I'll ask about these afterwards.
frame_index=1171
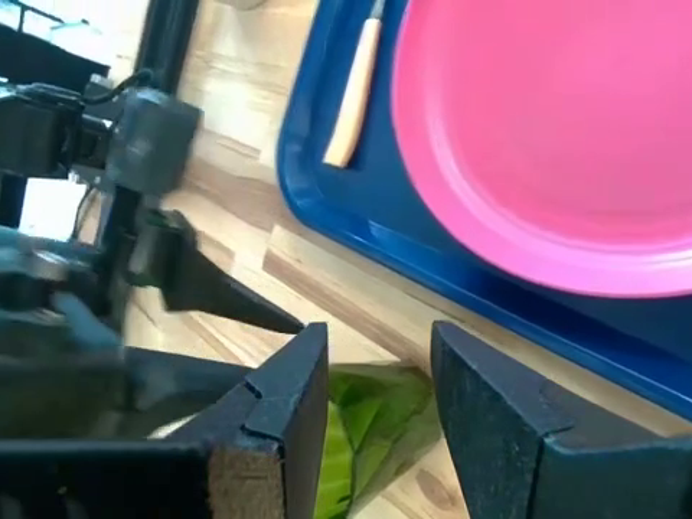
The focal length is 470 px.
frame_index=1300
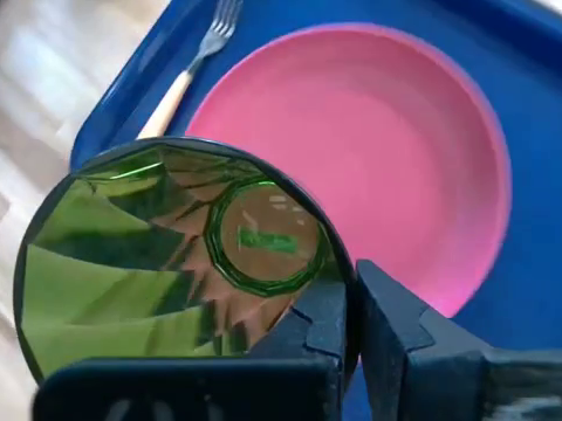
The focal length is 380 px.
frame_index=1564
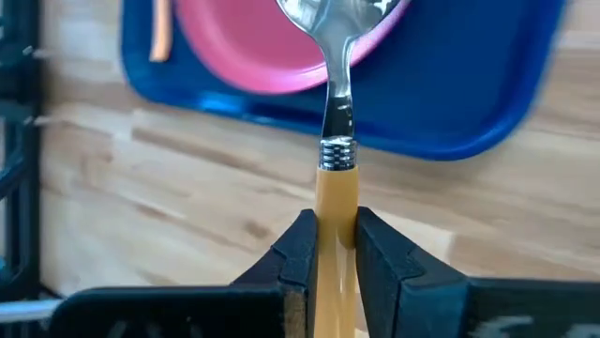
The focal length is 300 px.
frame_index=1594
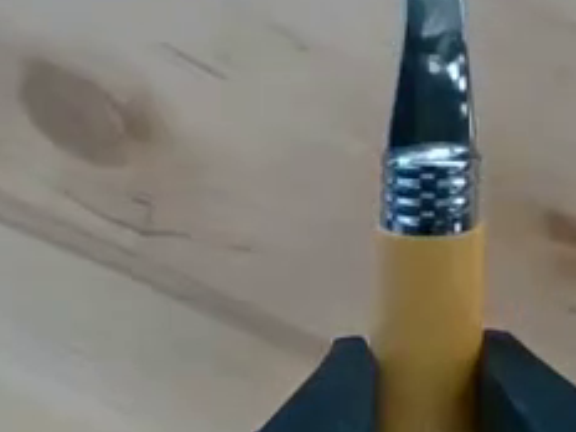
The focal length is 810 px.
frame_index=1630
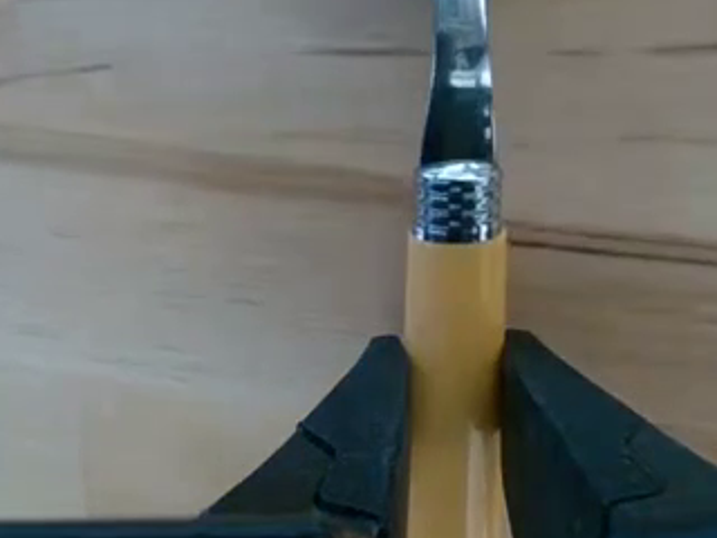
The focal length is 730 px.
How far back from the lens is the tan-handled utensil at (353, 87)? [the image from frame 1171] Looks like 0.350 meters.
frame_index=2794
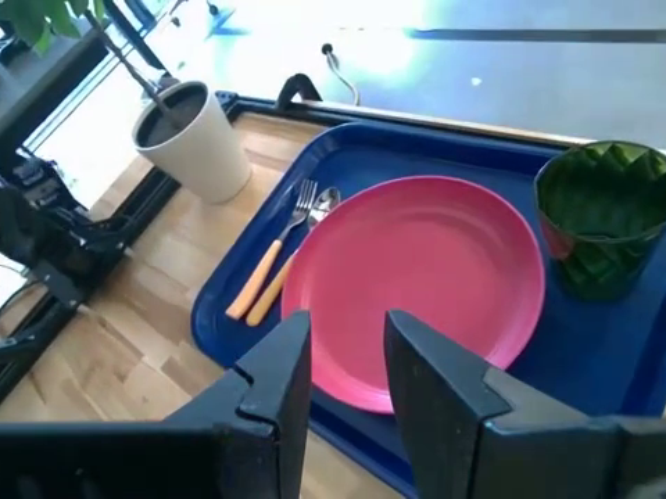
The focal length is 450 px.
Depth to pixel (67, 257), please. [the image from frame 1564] 0.527 meters or so.
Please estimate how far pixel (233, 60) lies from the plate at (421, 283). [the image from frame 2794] The distance is about 2.693 meters.
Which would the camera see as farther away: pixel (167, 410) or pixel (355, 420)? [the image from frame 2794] Pixel (167, 410) is more distant.
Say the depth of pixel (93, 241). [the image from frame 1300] I'd estimate 0.129 meters.
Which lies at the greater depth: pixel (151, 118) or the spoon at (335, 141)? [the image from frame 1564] Pixel (151, 118) lies farther out.
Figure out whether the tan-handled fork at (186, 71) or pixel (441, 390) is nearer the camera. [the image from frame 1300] Pixel (441, 390).
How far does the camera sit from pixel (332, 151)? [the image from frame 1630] Estimated at 0.107 meters.
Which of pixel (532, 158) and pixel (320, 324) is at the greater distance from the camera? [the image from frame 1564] Pixel (532, 158) sits farther back.
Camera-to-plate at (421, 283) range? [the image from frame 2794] I'd say 0.459 meters.
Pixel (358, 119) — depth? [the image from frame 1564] It's 0.296 meters away.
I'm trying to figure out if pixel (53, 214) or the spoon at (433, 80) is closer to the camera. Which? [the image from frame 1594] Should be the spoon at (433, 80).
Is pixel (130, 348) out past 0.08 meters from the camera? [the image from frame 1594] Yes
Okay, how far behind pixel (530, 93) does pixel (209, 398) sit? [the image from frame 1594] Estimated 0.030 meters.
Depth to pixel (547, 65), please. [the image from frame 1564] Around 0.217 meters.
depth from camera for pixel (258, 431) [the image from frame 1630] I'd estimate 0.128 meters.
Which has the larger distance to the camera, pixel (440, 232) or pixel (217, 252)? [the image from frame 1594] It would be pixel (217, 252).
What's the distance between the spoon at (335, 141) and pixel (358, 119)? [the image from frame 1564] roughly 0.210 meters
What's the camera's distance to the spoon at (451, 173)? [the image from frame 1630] The spoon at (451, 173) sits about 0.091 meters away.
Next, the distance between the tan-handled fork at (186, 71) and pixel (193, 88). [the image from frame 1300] Roughly 0.016 meters in a straight line.
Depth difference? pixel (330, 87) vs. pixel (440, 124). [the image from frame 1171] 0.083 meters.
